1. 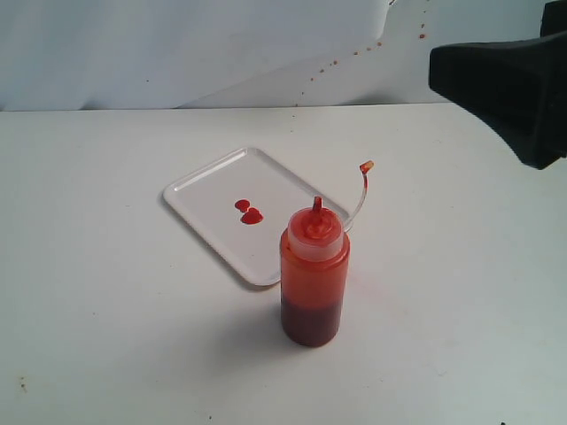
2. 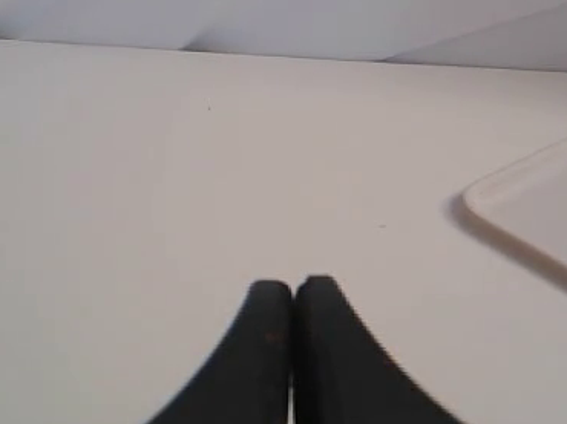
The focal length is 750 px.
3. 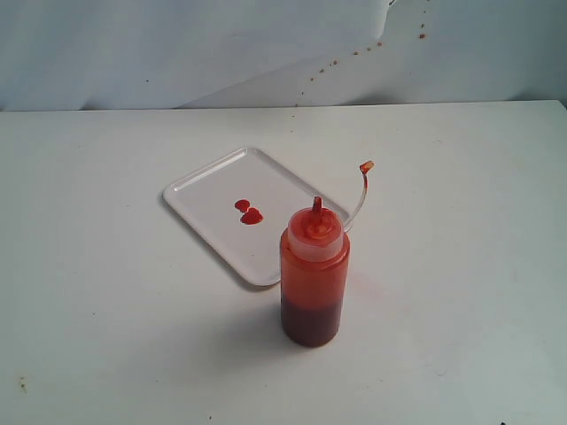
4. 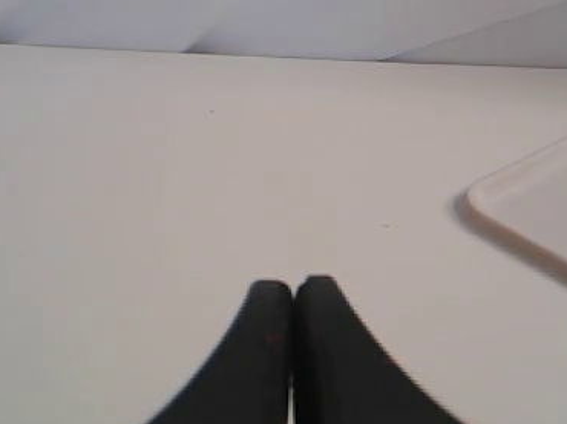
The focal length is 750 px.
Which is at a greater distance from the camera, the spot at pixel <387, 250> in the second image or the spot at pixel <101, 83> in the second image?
The spot at pixel <101, 83> in the second image, it's more distant.
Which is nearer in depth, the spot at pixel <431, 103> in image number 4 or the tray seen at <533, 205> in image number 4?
It looks like the tray seen at <533, 205> in image number 4 is nearer.
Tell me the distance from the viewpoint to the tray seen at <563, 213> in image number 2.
0.494 m.
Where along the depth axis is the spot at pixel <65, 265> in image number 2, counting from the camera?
0.425 m, roughly.
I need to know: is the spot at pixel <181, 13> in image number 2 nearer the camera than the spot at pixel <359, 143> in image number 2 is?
Nope
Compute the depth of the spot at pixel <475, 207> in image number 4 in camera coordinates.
The depth is 0.485 m.
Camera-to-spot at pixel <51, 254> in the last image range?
Roughly 0.436 m.
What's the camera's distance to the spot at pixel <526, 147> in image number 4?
The camera is 0.563 m from the spot at pixel <526, 147> in image number 4.
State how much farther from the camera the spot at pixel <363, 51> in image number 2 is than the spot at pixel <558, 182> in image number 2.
The spot at pixel <363, 51> in image number 2 is 0.158 m farther back.
